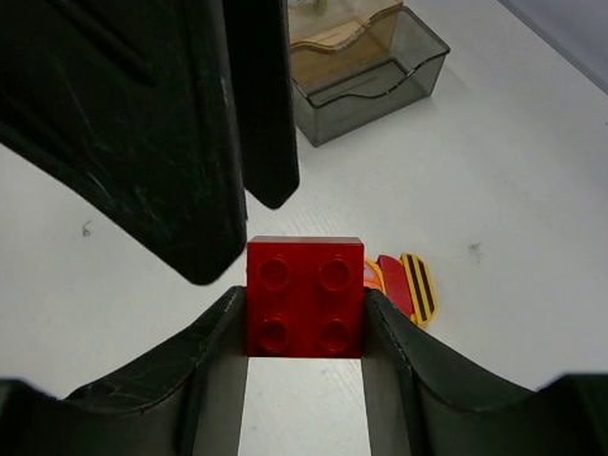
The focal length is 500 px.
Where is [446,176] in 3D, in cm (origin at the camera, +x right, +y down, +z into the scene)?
(14.1, -5.1, 49.3)

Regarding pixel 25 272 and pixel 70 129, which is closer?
pixel 70 129

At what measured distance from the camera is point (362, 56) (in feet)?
1.826

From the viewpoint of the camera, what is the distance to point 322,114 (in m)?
0.469

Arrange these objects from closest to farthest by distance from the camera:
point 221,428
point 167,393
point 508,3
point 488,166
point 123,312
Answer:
point 167,393 → point 221,428 → point 123,312 → point 488,166 → point 508,3

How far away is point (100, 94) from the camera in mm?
78

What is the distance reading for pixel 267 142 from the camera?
14.4 cm

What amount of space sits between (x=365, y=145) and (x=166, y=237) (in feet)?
1.451

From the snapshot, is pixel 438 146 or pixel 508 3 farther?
pixel 508 3

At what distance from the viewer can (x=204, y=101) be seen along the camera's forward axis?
0.078m

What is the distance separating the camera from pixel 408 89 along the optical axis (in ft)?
1.686

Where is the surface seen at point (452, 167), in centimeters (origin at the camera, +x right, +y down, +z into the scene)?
(14.9, -6.0, 49.9)

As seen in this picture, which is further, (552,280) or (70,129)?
(552,280)

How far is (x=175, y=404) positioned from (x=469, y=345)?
1.252ft

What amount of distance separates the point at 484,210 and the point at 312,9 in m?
0.296

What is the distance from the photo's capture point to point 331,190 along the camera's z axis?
483 millimetres

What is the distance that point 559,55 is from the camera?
1.914 ft

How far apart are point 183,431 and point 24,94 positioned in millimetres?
58

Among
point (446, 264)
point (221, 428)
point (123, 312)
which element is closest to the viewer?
point (221, 428)

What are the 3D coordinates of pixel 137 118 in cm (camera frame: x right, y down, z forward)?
(-2.7, -1.7, 7.9)

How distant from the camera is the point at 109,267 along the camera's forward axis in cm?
43.8

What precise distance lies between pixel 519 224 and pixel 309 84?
0.263 m

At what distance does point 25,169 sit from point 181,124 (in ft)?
1.589
